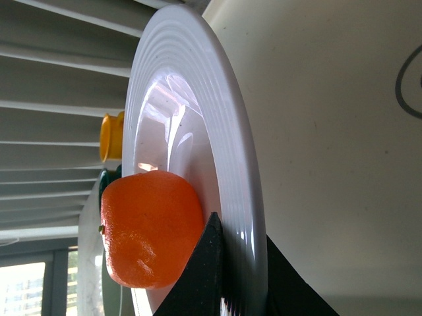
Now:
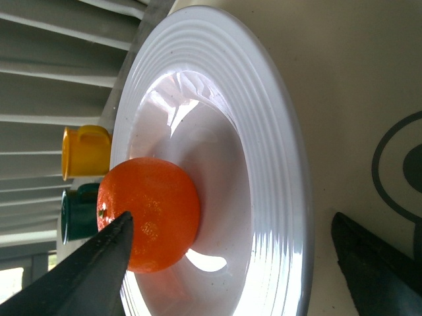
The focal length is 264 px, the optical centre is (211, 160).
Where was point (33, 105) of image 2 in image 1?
[74, 96]
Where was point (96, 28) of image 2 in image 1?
[139, 23]
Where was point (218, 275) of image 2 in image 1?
hidden
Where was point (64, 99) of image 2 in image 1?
[101, 91]
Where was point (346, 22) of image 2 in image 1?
out of view
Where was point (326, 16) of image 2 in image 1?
out of view
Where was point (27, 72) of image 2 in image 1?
[74, 64]
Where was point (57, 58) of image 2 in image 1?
[101, 52]
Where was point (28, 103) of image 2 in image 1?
[70, 94]
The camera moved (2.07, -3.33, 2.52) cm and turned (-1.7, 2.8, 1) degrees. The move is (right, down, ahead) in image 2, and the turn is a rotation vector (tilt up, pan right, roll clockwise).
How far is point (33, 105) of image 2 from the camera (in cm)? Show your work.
In image 1: (74, 96)
Lens distortion: small
Corrected for the turn = (74, 96) rotated by (1.7, -2.8, -1) degrees = (55, 88)
Disparity in x = 55 - 33 = 22 px
Pixels from centre = 55 - 211 = -156 px
Depth = (focal length * move right - pixels from centre * move ahead) / disparity = (264 * 2.07 - (-156) * 2.52) / 22 = (546.48 - (-393.12)) / 22 = 939.6 / 22 = 42.7 cm
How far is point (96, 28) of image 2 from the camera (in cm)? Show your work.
In image 1: (139, 23)
Lens distortion: small
Corrected for the turn = (139, 23) rotated by (1.7, -2.8, -1) degrees = (121, 12)
Disparity in x = 121 - 96 = 25 px
Pixels from centre = 121 - 211 = -90 px
Depth = (focal length * move right - pixels from centre * move ahead) / disparity = (264 * 2.07 - (-90) * 2.52) / 25 = (546.48 - (-226.8)) / 25 = 773.28 / 25 = 30.9 cm
